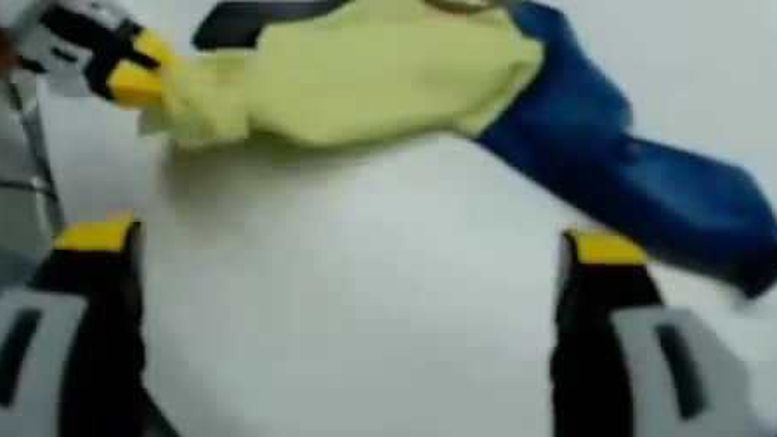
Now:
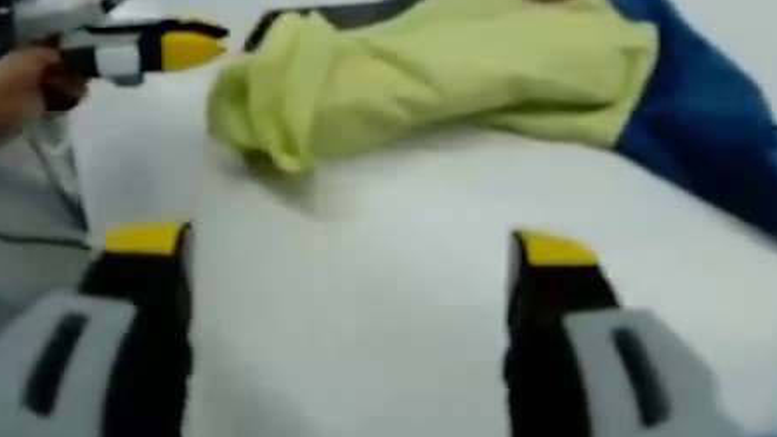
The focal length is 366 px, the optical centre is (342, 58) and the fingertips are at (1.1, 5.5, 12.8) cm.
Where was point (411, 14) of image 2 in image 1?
[337, 15]
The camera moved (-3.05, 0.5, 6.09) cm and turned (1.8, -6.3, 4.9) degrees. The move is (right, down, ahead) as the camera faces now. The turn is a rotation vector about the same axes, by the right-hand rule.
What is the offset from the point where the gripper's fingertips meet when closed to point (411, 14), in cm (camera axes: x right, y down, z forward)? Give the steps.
Same point in image 1: (337, 15)
Lens distortion: small
Corrected for the turn = (337, 15) rotated by (-1.8, 6.3, -4.9) degrees = (374, 25)
Parallax in x = 374 - 411 = -37 px
Pixels from centre = 374 - 342 = 32 px
Depth = (focal length * move right - pixels from centre * move ahead) / parallax = (366 * (-3.05) - 32 * 6.09) / (-37) = (-1116.3 - 194.88) / (-37) = -1311.18 / (-37) = 35.4 cm
Right of the camera ~ 6.8 cm
Down from the camera ~ -4.4 cm
From the fingertips = (right, down, depth) - fingertips = (6.8, -4.4, 35.4) - (1.1, 5.5, 12.8) = (5.7, -9.9, 22.6) cm
Between the fingers? no
